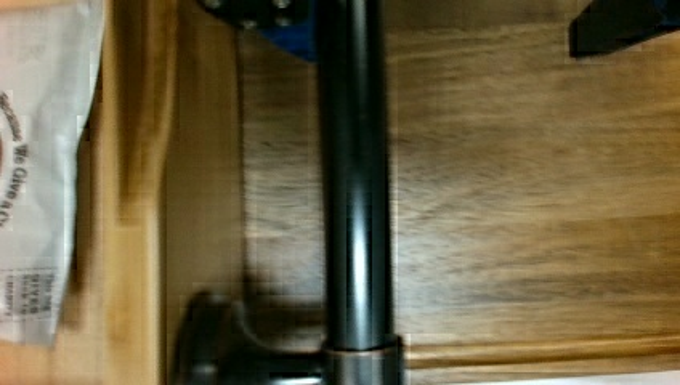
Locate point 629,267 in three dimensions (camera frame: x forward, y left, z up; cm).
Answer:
(21.1, -12.0, -3.4)

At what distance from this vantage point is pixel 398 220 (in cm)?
21.3

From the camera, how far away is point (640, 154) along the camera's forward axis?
8.36 inches

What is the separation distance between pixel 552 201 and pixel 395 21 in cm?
10.3

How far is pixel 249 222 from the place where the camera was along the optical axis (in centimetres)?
21.5

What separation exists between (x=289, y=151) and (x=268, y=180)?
16mm

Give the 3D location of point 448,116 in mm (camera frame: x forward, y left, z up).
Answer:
(214, -44, 31)

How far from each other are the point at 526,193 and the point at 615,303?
0.06m

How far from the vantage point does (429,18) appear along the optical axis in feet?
0.71

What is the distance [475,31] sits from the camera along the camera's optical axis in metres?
0.21

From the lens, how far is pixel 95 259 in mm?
214

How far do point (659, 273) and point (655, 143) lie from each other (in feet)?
0.18

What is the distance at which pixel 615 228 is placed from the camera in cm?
21.1

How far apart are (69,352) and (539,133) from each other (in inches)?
8.81

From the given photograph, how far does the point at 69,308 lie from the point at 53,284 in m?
0.03

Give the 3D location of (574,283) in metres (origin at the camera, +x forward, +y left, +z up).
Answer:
(0.211, -0.097, -0.041)

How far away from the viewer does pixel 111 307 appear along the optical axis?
13.1 cm

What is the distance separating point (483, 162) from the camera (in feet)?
0.70
